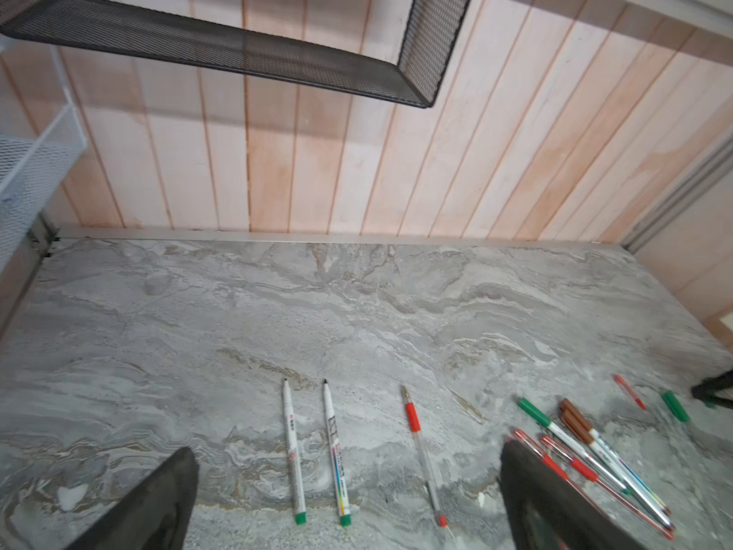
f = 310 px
Please estimate how far the spot at <708, 184> lies from the spot at <445, 369>. [millimeters]
=> 721 mm.
Measure the spot at <167, 227> to the spot at <359, 237>, straight line. [millimeters]
=> 320 mm.
What's the z-distance of the spot at <445, 369> from the camera, in millimeters?
=> 423 mm.
I'm wondering how far the spot at <192, 320> is from the spot at <257, 390>. [millimeters]
=> 122 mm.
How far into the scene is the spot at <359, 237>, counting from the camera, in millimeters?
=> 570 mm.
Give me the depth of the spot at <257, 390>. [millimeters]
=> 340 mm.
Give the depth of the spot at <548, 255> relative to the camera. [millimeters]
=> 671 mm.
For this photo, is the spot at <167, 227> or the spot at <192, 320> closer to the camera?
=> The spot at <192, 320>.
